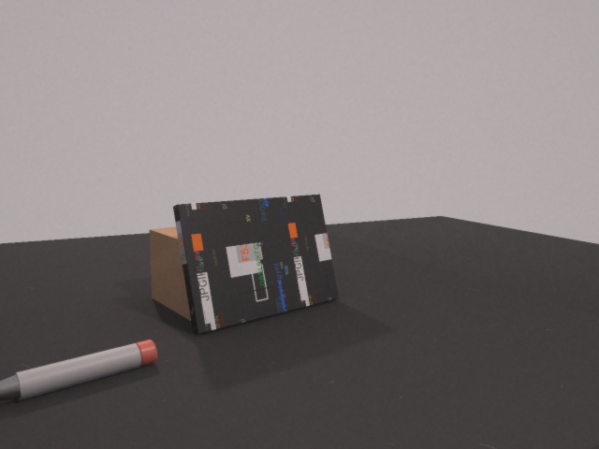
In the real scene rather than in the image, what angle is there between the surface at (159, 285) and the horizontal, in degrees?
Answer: 90
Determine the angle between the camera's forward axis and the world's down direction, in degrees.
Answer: 81
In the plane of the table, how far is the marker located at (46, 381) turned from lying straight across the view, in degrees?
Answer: 39
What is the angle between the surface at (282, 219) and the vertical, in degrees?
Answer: 17
